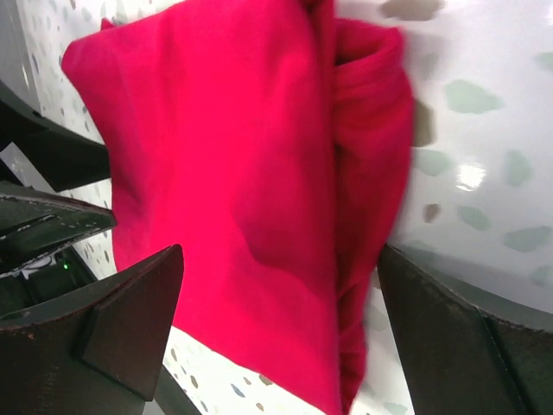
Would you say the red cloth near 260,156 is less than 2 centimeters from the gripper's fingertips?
No
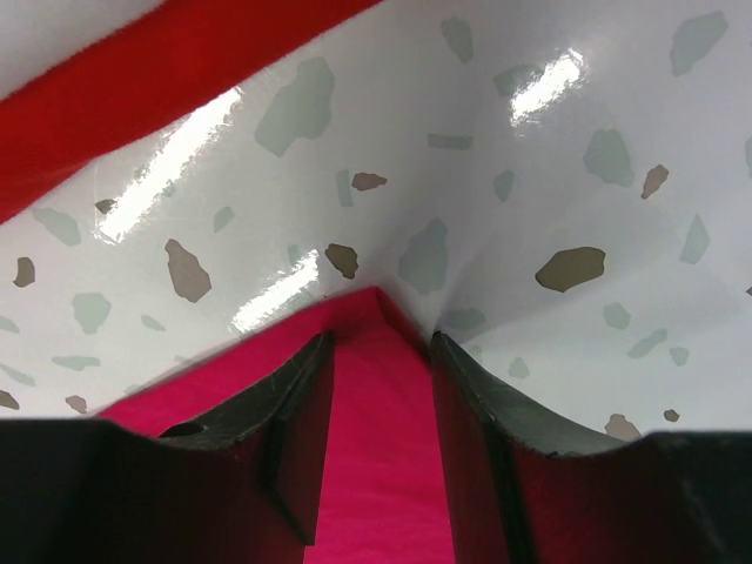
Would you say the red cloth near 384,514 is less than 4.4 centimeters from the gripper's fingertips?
No
